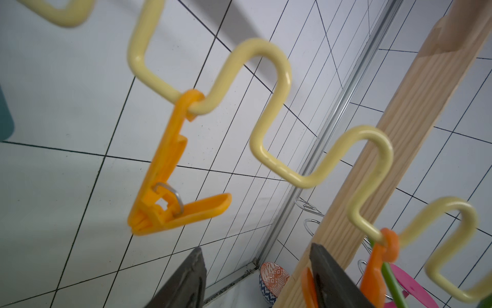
[request] The orange clip near (161, 168), left or right of the fingertips, and how much, in centimetres? Roughly is fine.
[reply] Left 4 cm.
[request] What's the depth to the orange clip near (161, 168), in centimetres? Roughly is fine.
[reply] 8 cm.
[request] Homework: in the wrist camera image, how far above or below the gripper axis is the orange clip near (161, 168), in centimetres? Roughly is fine.
[reply] Up 5 cm.
